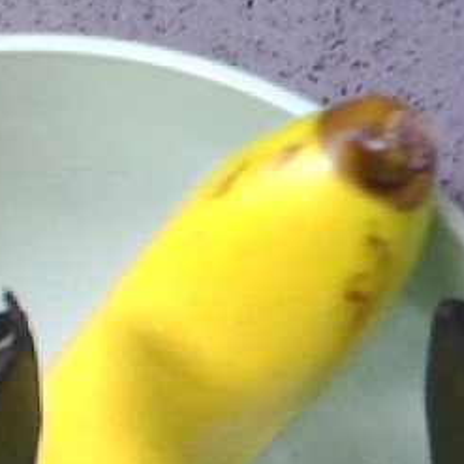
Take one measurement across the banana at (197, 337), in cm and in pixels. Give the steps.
Real size ≈ 3.6 cm
Opposite edges: (123, 275), (291, 416)
Size in pixels = sqrt((291 - 123)^2 + (416 - 275)^2) = 219 px
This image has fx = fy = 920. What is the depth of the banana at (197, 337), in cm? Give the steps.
Distance = focal length * real size / size in pixels = 920 * 3.6 / 219 = 15.1 cm
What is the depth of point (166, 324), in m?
0.144
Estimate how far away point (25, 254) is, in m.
0.202
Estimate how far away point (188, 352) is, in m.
0.143
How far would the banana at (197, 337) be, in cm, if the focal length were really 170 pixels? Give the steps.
Distance = focal length * real size / size in pixels = 170 * 3.6 / 219 = 2.8 cm
